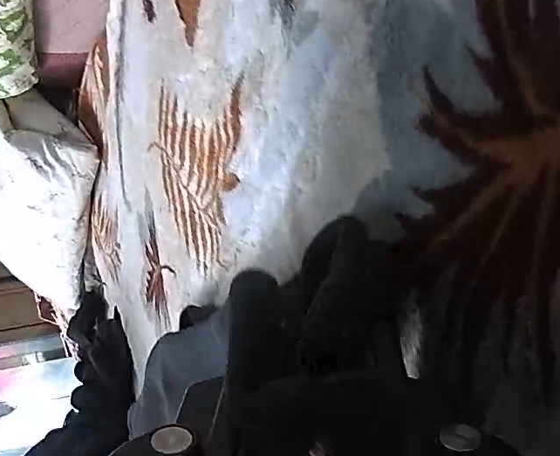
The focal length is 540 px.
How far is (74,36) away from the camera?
0.612 metres

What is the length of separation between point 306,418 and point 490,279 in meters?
0.058

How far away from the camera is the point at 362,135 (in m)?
0.167

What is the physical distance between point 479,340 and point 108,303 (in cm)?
74.9

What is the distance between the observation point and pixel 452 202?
0.441 feet

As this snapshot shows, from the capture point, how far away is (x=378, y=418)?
0.319 ft

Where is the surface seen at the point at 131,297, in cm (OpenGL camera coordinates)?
(-17.6, -8.3, -61.6)

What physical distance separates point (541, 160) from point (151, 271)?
43.3cm

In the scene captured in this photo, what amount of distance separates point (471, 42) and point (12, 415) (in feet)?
4.831

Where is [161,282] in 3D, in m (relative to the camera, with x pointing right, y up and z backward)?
(-0.103, -0.048, -0.461)

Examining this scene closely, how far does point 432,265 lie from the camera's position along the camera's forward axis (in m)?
0.146

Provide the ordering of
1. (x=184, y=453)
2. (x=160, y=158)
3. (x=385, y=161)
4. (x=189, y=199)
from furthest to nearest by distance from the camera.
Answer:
(x=160, y=158)
(x=189, y=199)
(x=385, y=161)
(x=184, y=453)

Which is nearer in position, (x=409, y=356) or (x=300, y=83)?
(x=409, y=356)

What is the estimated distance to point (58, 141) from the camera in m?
0.659

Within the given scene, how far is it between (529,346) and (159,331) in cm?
43.6

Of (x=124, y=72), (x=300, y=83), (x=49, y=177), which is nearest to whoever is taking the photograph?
(x=300, y=83)

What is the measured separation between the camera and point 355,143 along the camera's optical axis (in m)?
0.171

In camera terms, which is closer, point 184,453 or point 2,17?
point 184,453

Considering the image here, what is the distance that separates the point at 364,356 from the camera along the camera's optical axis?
0.133 meters

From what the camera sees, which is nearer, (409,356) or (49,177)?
(409,356)

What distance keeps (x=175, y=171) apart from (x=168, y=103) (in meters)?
0.049

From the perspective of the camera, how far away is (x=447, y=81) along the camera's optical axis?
129mm

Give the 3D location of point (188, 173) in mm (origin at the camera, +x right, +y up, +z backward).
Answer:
(-61, 36, -354)
